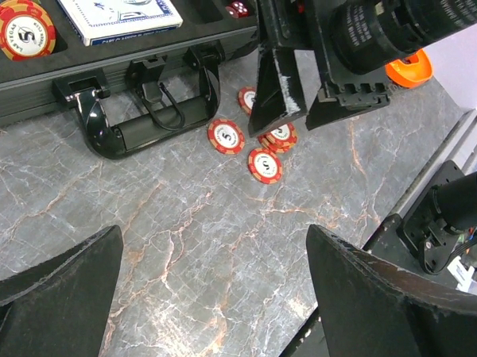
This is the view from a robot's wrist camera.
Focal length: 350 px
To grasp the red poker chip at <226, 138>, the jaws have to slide right.
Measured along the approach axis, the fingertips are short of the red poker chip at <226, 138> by 175 mm.
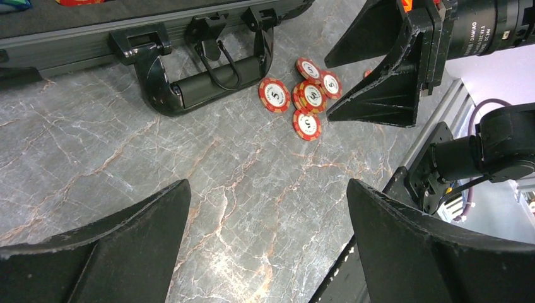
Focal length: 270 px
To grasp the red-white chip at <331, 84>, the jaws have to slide right.
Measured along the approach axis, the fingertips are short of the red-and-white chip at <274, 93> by 155 mm.
